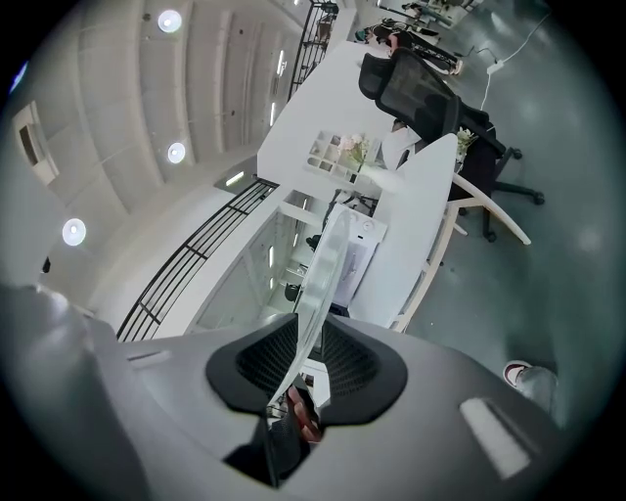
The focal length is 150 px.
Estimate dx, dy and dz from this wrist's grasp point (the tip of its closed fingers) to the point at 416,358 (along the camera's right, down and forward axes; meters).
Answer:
(0.055, -0.001, -0.055)

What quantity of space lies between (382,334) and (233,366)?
0.261ft

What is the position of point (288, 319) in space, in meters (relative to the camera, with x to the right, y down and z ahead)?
(-0.019, 0.049, 0.097)

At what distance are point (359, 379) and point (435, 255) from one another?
0.984 m

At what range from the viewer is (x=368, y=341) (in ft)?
0.228

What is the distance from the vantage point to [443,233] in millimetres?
740

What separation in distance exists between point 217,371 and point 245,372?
0.061 feet

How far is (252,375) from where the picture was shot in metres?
0.061

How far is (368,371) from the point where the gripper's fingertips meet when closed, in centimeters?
5.9

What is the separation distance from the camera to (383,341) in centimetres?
6.9

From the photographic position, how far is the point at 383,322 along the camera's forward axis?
47.5 cm

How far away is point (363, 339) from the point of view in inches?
2.86

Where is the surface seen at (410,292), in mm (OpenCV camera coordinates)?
(312, 140, 424)

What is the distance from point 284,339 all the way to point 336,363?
0.040m

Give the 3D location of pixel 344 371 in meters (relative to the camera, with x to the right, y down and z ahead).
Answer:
(0.019, 0.078, 0.077)

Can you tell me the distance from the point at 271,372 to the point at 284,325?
3.3 cm

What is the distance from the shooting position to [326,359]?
0.320ft

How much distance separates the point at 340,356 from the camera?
82 millimetres

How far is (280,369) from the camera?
86 millimetres
